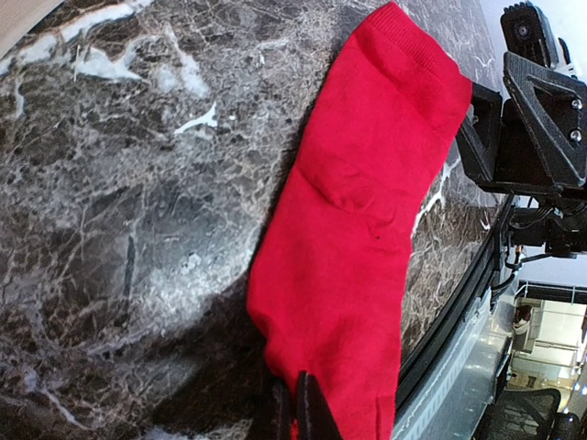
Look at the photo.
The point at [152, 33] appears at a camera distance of 81 mm.
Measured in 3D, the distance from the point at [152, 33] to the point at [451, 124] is 152 mm.
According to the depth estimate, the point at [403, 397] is 206 mm from the camera.
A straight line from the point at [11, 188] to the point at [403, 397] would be 261 mm long.
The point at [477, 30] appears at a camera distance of 357 mm.
